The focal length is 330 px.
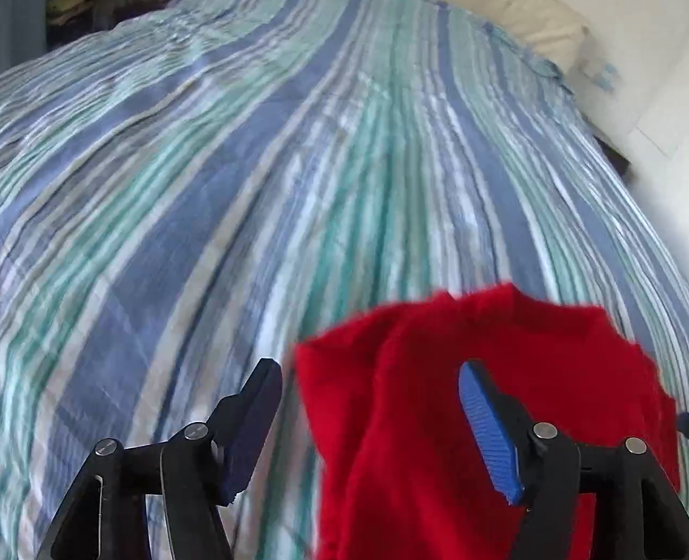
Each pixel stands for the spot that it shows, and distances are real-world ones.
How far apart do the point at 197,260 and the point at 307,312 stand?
0.286ft

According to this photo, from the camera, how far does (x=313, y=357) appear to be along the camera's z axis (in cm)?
18.5

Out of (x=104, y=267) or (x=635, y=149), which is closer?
(x=104, y=267)

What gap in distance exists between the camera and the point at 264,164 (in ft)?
1.005

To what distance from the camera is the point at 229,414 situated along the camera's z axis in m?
0.081

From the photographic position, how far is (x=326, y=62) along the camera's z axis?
58.4cm

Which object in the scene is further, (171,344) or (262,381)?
(171,344)

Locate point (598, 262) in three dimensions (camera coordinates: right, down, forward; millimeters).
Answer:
(334, -23, 348)

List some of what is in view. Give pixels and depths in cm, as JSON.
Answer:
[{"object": "red garment", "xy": [427, 433], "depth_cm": 16.6}, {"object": "striped bedspread", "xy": [212, 190], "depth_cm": 26.7}]

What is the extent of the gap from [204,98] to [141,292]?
1.032ft

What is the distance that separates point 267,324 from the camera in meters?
0.205

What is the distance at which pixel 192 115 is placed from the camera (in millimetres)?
340

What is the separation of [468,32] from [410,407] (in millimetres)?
1243

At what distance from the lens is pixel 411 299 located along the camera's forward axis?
0.243 meters

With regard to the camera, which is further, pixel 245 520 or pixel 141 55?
pixel 141 55

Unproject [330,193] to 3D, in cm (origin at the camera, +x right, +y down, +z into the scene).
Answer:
(-1.3, -7.9, 29.9)

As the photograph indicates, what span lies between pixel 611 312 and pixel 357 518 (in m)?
0.348

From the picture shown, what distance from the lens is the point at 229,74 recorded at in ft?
1.461
